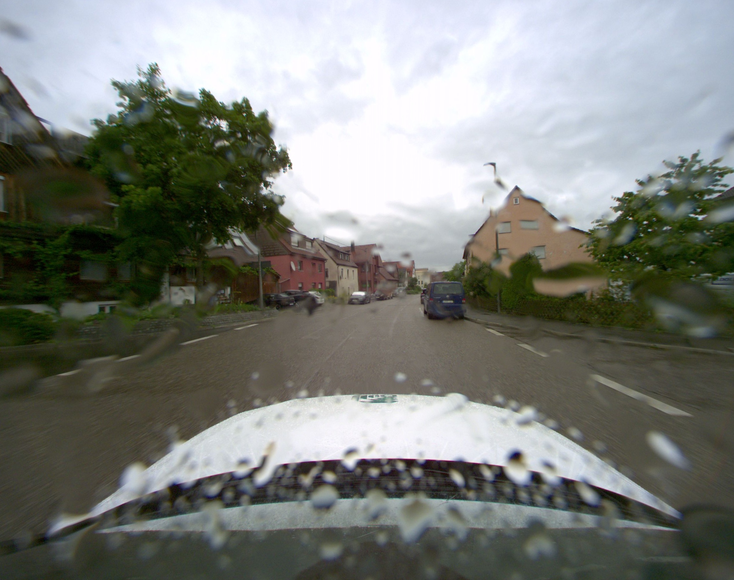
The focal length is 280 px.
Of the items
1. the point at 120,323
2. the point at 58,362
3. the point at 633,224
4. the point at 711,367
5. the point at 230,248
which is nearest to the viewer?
the point at 711,367

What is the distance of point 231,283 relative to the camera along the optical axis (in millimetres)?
21371

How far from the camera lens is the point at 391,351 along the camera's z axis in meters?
7.07

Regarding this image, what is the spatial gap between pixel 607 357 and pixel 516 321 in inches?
219

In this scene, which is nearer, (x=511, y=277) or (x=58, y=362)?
(x=58, y=362)

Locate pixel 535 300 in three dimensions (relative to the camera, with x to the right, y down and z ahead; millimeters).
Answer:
(7496, 477, 12395)

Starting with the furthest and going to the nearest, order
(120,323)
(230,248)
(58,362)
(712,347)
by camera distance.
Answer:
(230,248) → (120,323) → (58,362) → (712,347)

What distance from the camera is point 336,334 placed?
9.89 meters

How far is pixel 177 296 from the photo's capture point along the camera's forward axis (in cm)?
1735

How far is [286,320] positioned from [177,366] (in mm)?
8495

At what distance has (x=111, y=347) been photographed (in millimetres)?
9163

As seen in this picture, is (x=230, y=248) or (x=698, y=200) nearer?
(x=698, y=200)

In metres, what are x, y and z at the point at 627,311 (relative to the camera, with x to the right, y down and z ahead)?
(8.52, 0.70, 9.07)

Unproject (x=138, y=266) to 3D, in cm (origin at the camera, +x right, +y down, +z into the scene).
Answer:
(-1224, -127, 1513)

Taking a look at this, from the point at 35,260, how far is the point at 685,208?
25820 mm

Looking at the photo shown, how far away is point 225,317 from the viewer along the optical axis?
1247cm

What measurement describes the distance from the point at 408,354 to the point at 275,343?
13.3ft

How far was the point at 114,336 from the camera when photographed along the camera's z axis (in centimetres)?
913

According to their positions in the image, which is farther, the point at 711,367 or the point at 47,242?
the point at 47,242

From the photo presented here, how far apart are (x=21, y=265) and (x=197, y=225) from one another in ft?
21.1

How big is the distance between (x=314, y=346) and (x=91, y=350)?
7.35 meters

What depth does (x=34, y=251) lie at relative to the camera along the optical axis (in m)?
11.3

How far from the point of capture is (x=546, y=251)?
25652 mm
